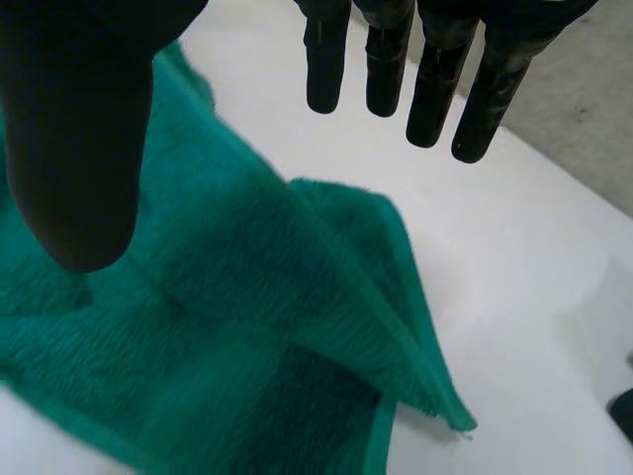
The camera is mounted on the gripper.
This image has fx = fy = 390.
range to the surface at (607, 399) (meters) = 0.261
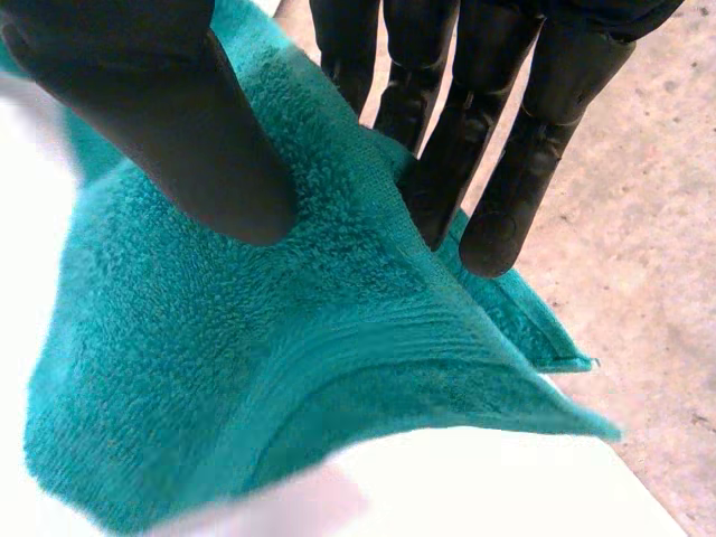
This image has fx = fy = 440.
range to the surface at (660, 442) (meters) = 0.536
